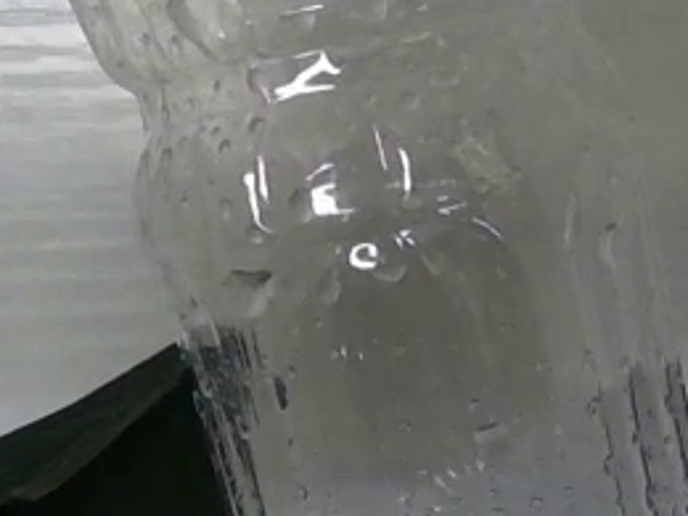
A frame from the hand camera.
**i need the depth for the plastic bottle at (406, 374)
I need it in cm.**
14.2 cm

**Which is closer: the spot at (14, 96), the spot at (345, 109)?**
the spot at (345, 109)

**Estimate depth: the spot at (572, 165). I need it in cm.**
14.6 cm

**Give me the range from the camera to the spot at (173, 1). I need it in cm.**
14.7 cm

